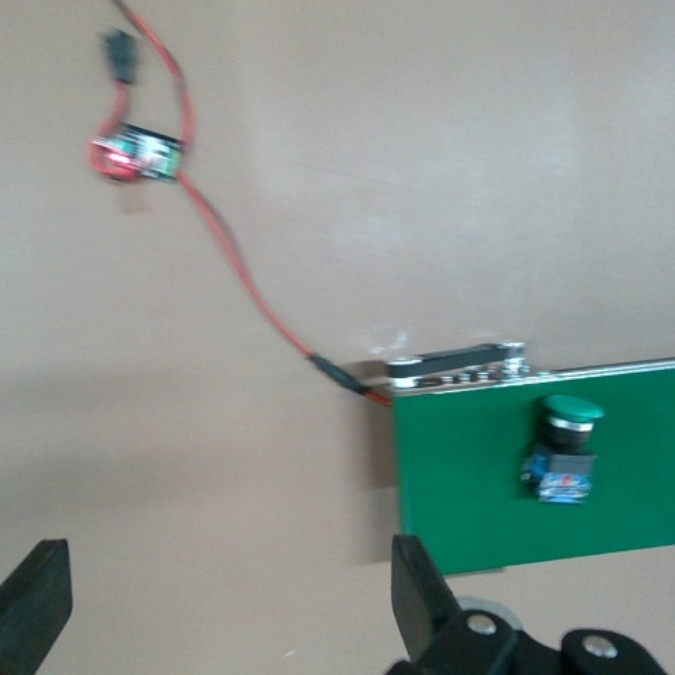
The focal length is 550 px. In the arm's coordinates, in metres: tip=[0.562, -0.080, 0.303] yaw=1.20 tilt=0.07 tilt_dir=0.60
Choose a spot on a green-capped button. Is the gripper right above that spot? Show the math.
Green-capped button: at (571, 408)
Where the gripper would land: (236, 369)
Error right in the picture ≈ 0.254 m
Error up in the picture ≈ -0.024 m
Picture right, in the arm's axes = (cos(yaw), sin(yaw)) = (cos(1.20), sin(1.20)) = (0.362, 0.932)
Picture up, in the arm's axes = (-sin(yaw), cos(yaw)) = (-0.932, 0.362)
Move = error right · picture right + error up · picture up = 0.254 · (0.362, 0.932) + (-0.024) · (-0.932, 0.362) = (0.114, 0.228) m
Goal = tip + move = (0.562, -0.080) + (0.114, 0.228) = (0.676, 0.148) m
Length of the move = √(0.114² + 0.228²) = 0.255 m
Lined up (within 0.02 m)? 0.255 ≥ 0.02, so no
